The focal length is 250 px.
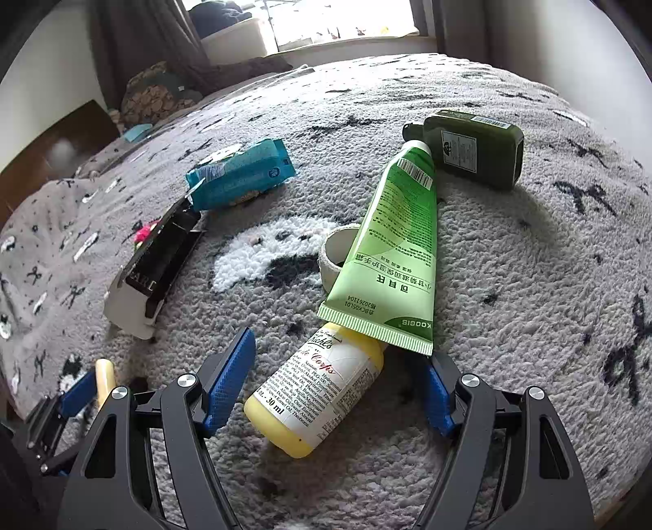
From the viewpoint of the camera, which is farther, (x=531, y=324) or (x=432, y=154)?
(x=432, y=154)

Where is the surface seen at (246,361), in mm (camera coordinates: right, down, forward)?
(-35, 42, 104)

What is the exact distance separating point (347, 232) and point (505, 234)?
0.100 m

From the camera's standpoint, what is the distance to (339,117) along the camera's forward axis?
291 millimetres

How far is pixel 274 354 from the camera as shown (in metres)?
0.117

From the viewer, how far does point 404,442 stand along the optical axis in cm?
7.7

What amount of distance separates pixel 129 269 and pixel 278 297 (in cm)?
11.0

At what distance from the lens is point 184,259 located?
0.596 ft

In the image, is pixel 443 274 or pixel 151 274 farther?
pixel 151 274

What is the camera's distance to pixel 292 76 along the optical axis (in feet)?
2.183

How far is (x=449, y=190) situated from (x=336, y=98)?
32.0 cm

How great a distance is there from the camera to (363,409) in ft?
0.297

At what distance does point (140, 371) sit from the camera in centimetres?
12.3

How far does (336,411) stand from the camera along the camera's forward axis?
7.7 centimetres

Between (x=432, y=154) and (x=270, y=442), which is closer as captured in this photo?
(x=270, y=442)

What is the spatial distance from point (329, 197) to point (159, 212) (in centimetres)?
23.4

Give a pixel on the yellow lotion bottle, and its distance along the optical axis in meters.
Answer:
[316,396], 0.076 meters

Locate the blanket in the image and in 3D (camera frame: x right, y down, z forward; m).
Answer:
[530, 285], at (0.109, 0.009, 0.101)

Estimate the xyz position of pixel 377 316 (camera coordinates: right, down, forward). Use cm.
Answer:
(1.9, 1.7, 8.8)
